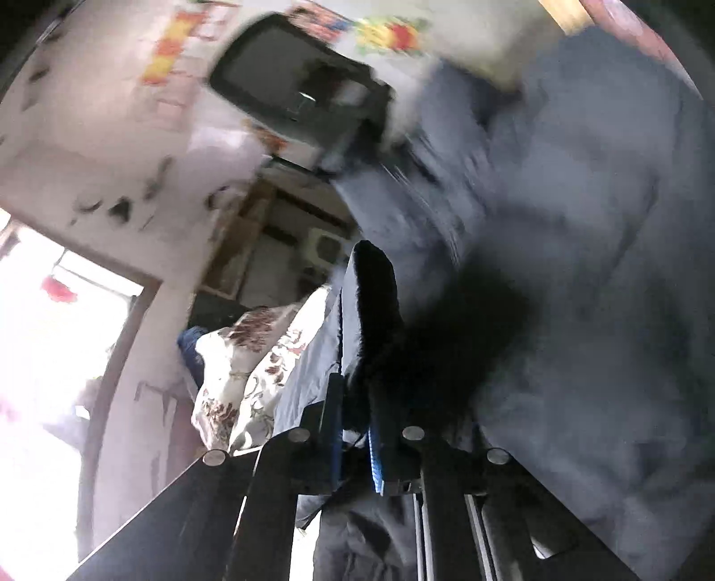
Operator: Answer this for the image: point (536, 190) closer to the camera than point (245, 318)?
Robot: Yes.
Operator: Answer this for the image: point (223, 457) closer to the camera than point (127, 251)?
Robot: Yes.
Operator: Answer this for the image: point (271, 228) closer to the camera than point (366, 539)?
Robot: No.
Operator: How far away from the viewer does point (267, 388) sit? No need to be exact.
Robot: Estimated at 54 centimeters.
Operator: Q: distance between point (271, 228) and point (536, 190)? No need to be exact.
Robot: Just about 187 centimeters.
